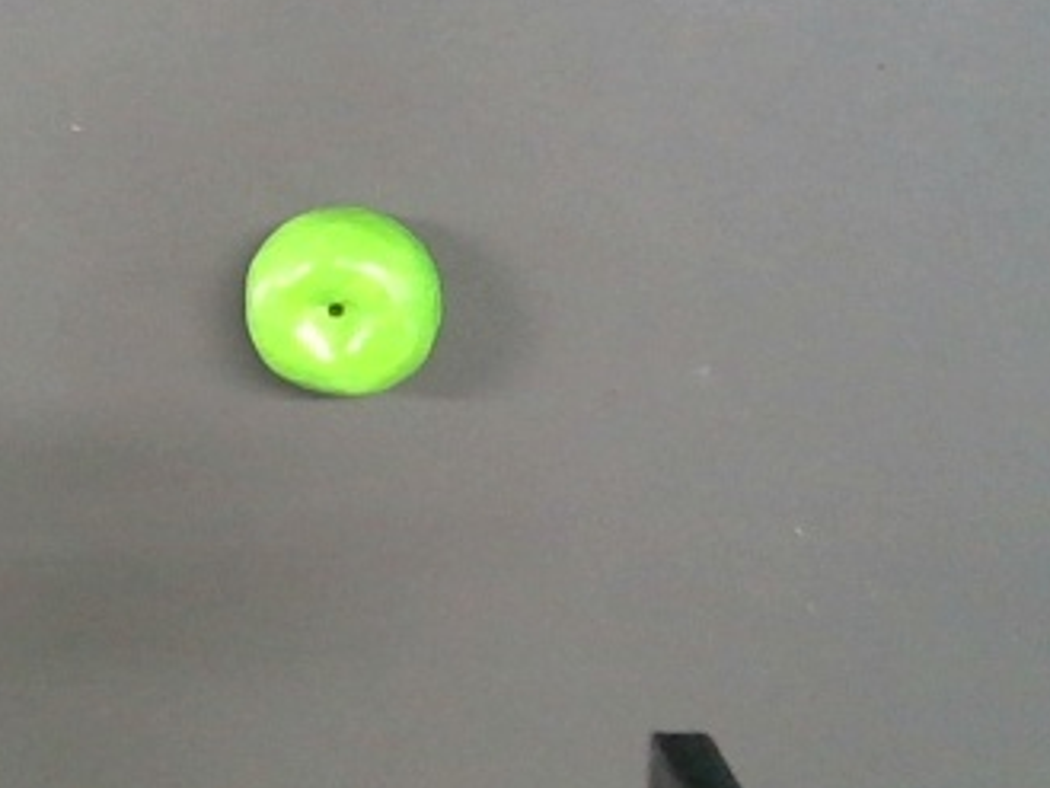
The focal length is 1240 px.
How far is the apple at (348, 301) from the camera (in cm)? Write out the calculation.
Actual span ≈ 7.5 cm
Edges: (247, 301), (438, 301)
Apparent span = 438 − 247 = 191 px
Depth = focal length × actual span ÷ apparent span = 1240 × 7.5 ÷ 191 = 48.7 cm
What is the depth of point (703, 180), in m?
0.52
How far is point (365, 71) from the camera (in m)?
0.52
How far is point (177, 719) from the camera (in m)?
0.59
